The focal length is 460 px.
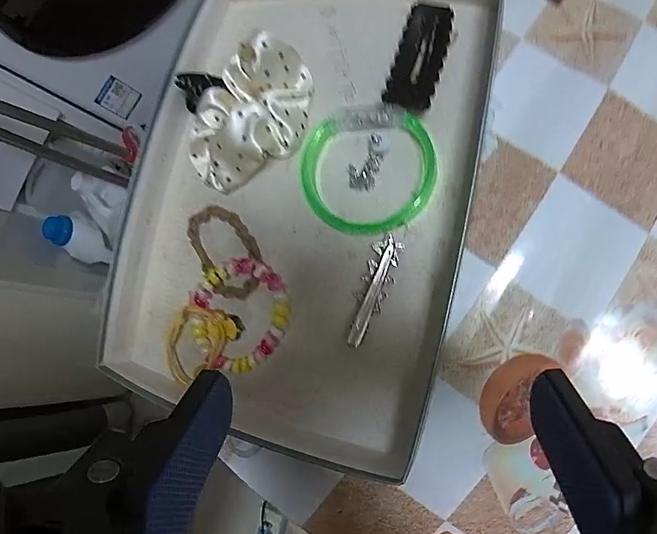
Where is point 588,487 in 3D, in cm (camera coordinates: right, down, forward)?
(5.1, 4.5, 7.5)

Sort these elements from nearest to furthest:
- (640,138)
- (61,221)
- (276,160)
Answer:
1. (640,138)
2. (276,160)
3. (61,221)

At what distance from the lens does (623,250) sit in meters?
0.216

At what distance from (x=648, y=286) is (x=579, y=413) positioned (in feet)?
0.565

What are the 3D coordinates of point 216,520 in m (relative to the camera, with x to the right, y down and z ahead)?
(-0.262, 0.564, 0.901)

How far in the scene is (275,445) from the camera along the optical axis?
0.237 metres

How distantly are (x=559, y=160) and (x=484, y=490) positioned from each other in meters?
0.193

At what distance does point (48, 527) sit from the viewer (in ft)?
0.214

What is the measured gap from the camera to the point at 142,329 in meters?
0.310

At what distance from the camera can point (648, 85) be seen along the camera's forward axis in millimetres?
217

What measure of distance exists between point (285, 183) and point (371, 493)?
0.194m

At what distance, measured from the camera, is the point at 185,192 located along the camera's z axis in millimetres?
308

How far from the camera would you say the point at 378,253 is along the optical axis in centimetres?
25.6

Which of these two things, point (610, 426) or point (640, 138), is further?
point (640, 138)

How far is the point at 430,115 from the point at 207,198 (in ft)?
0.503

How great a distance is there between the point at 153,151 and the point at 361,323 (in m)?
0.181

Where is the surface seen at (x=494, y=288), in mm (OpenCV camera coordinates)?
(90, 12, 239)

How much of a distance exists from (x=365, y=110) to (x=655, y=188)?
17.9 cm

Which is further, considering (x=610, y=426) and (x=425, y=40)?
(x=425, y=40)

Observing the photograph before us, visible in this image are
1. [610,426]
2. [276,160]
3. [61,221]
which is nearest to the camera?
[610,426]

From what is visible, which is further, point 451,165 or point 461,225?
point 451,165

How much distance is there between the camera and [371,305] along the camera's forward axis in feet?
0.827

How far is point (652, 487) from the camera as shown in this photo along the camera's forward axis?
0.062m
